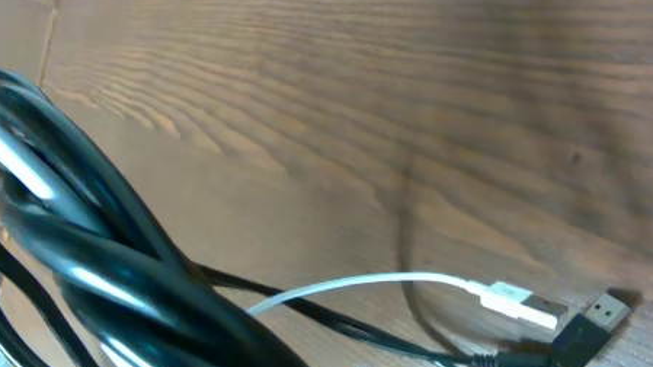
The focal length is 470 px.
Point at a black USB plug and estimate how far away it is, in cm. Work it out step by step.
Location: (583, 337)
Edges: (559, 365), (617, 298)
Span in pixels = √((617 − 559)² + (365 − 298)²) = 89 px
True span ≈ 3.6 cm
Distance from the camera = focal length × true span ÷ span in pixels = 470 × 3.6 ÷ 89 = 19.0 cm
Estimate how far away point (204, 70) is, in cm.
42.1
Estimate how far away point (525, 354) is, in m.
0.21
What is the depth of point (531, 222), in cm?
21.1
